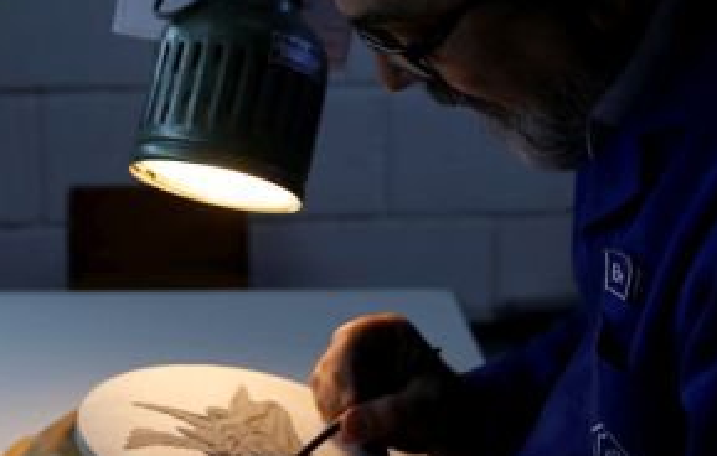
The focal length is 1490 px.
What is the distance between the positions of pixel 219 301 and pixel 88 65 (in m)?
0.69

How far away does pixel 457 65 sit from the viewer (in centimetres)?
106

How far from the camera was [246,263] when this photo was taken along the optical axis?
2.28 meters

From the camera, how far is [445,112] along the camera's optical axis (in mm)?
2462

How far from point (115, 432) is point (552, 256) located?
143 cm

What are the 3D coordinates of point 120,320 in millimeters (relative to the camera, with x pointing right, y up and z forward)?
(-280, -109, 1749)

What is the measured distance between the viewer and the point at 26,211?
2.40 metres

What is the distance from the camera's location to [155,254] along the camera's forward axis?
225cm

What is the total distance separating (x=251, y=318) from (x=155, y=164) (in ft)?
2.20

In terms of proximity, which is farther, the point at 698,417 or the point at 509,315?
the point at 509,315

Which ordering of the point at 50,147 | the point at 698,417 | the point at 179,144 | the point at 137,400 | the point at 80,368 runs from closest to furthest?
the point at 698,417, the point at 179,144, the point at 137,400, the point at 80,368, the point at 50,147

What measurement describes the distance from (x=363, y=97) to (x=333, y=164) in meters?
0.12

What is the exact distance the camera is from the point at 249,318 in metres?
1.75

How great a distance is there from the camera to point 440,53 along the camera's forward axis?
1.06 meters

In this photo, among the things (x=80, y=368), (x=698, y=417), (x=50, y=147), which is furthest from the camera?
(x=50, y=147)

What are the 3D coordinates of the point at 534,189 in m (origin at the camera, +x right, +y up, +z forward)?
(0.29, 0.06, 2.50)

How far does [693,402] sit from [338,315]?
90cm

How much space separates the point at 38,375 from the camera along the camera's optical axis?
157 centimetres

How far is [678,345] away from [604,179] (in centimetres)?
15

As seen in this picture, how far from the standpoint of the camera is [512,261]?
2.52m

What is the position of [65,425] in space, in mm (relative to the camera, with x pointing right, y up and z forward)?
(-246, -166, 1252)

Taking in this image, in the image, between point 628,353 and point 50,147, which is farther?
point 50,147
